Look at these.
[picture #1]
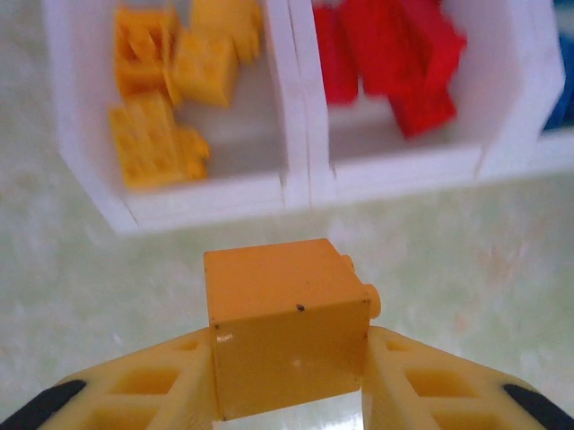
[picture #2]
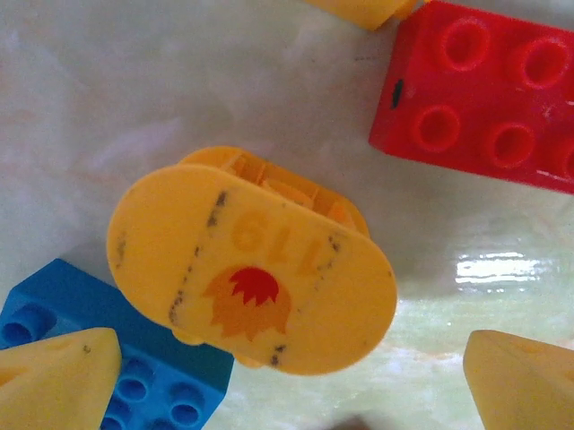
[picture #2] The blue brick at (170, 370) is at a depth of 9.8 centimeters.
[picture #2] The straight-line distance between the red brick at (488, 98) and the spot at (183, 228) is 6.9 centimeters.
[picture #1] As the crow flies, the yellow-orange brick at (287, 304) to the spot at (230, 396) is 2.7 centimeters.
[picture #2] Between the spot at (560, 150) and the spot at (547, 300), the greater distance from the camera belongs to the spot at (547, 300).
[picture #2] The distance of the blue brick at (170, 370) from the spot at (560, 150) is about 11.1 centimeters.
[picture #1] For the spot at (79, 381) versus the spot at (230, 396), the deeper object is the spot at (230, 396).
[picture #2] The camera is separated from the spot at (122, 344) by 9.5 centimeters.
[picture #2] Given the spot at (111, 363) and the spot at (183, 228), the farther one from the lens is the spot at (111, 363).
